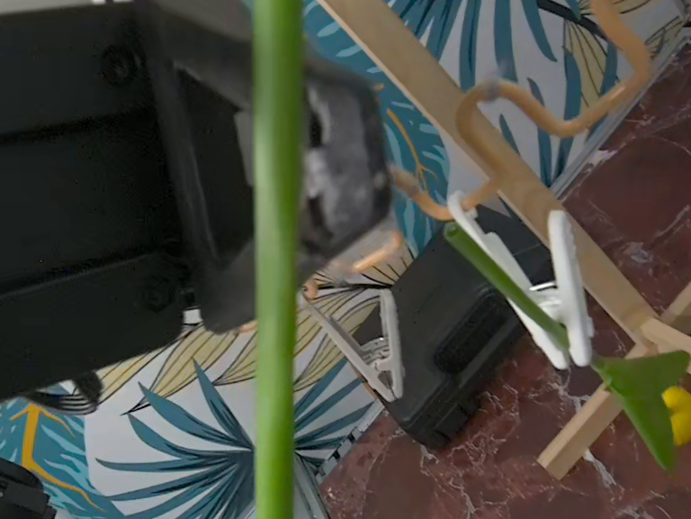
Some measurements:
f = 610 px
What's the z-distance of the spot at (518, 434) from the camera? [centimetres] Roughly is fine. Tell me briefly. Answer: About 60 cm.
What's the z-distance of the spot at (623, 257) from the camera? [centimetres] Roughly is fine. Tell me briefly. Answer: About 64 cm.
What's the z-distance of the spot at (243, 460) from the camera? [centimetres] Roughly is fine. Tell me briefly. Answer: About 81 cm.
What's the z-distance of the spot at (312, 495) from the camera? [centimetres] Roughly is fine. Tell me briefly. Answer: About 76 cm.
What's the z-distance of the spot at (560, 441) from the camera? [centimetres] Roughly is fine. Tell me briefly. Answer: About 54 cm.
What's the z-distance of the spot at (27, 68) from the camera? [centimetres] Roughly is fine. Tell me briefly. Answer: About 12 cm.
